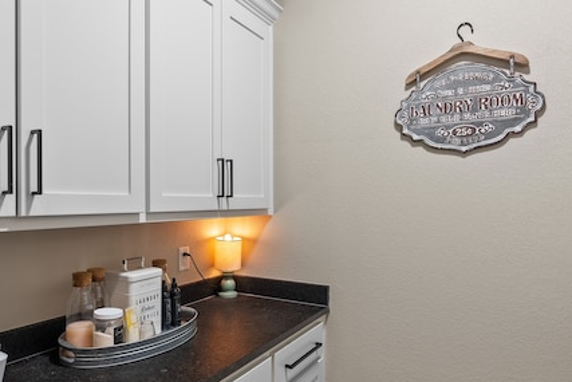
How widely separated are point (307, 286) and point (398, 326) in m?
0.45

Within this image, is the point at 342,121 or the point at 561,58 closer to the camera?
the point at 561,58

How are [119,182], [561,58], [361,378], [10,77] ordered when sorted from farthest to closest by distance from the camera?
[361,378] → [561,58] → [119,182] → [10,77]

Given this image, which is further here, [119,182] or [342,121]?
[342,121]

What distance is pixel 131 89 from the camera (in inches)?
51.2

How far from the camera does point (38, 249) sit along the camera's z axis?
1334 millimetres

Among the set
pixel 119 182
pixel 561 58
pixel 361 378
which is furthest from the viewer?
pixel 361 378

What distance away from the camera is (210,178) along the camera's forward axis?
165 cm

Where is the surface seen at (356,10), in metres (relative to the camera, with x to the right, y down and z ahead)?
(0.30, -0.79, 1.96)

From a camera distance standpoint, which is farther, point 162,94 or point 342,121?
point 342,121

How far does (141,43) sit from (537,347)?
177 centimetres

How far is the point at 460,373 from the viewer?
1.75 m

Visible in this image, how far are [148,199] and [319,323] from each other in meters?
1.02

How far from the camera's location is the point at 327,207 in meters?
2.00

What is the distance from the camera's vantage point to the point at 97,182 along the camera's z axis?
1176mm

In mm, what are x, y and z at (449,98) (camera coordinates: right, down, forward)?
(638, -360, 1769)

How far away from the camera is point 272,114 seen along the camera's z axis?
2.12 m

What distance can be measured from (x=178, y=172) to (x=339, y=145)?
805mm

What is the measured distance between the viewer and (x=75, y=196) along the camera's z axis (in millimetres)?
1109

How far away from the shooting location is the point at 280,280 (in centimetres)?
211

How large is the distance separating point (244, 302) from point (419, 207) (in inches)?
36.1

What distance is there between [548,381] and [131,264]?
5.37 feet

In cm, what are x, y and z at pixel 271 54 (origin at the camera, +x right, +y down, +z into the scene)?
(-8, -66, 211)
